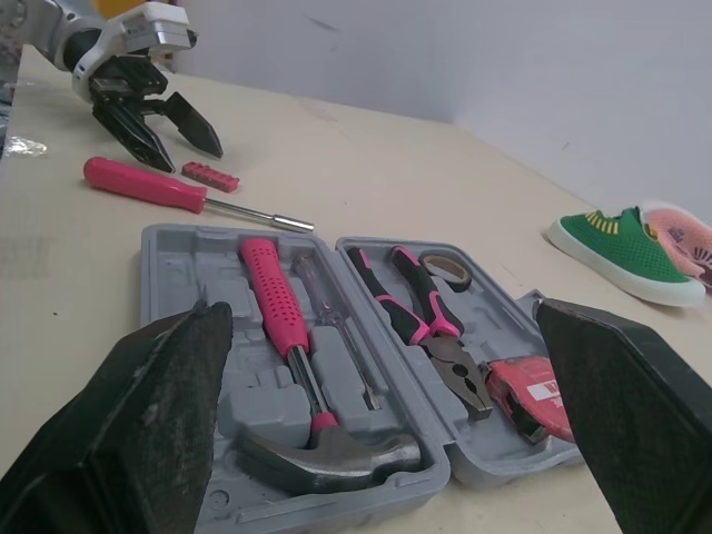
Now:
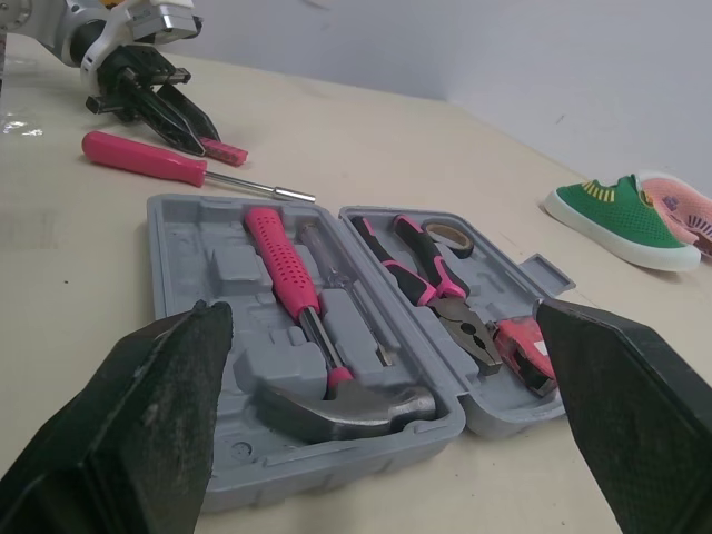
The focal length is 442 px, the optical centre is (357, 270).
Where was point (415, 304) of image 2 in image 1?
[407, 343]
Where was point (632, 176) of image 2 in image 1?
[636, 208]
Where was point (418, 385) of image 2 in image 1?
[404, 432]
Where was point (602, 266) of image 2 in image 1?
[604, 300]
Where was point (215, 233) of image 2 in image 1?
[209, 263]
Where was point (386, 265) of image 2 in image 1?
[380, 300]
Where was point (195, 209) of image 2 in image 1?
[190, 239]
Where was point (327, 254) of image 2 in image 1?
[321, 287]
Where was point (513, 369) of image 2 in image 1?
[505, 413]
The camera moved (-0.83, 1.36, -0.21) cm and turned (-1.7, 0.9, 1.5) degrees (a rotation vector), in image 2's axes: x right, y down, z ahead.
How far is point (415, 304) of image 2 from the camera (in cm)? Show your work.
In image 1: (407, 343)
Lens distortion: small
With the camera's turn undone = (407, 343) rotated by (1.7, -0.9, -1.5) degrees = (401, 328)
Parallax in y = 328 − 304 = 24 px
Pixels from centre = 328 − 270 = 58 px
Depth = (focal length × move down − pixels from centre × move ahead) / parallax = (442 × 1.36 − 58 × (-0.21)) / 24 = (601.12 − (-12.18)) / 24 = 613.3 / 24 = 25.6 cm
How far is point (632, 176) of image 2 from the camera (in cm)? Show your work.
In image 1: (636, 208)
Lens distortion: small
With the camera's turn undone = (636, 208) rotated by (1.7, -0.9, -1.5) degrees = (626, 188)
Parallax in y = 188 − 176 = 12 px
Pixels from centre = 188 − 270 = -82 px
Depth = (focal length × move down − pixels from centre × move ahead) / parallax = (442 × 1.36 − (-82) × (-0.21)) / 12 = (601.12 − 17.22) / 12 = 583.9 / 12 = 48.7 cm
